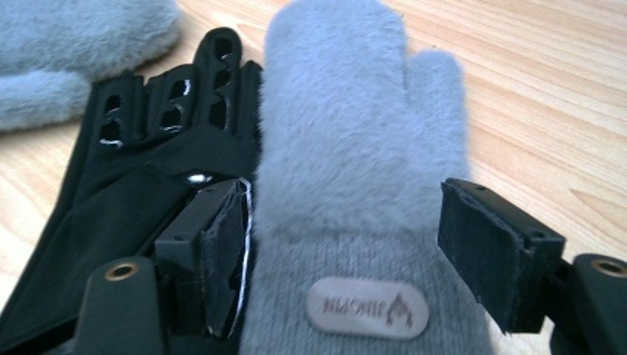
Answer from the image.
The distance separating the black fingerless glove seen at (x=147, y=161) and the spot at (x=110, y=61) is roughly 8 cm.
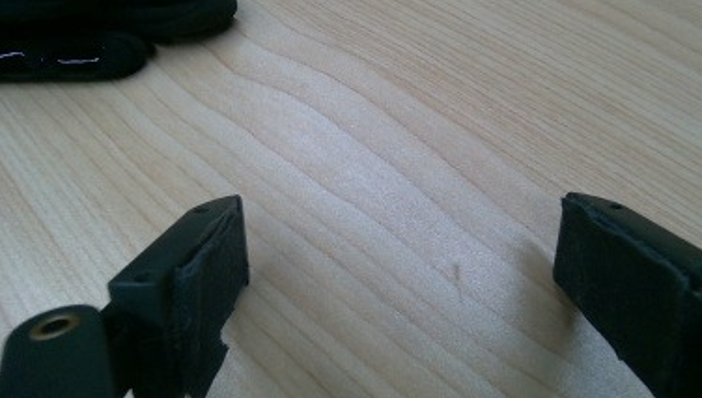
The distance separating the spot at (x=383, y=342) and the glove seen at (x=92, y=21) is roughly 14 cm.
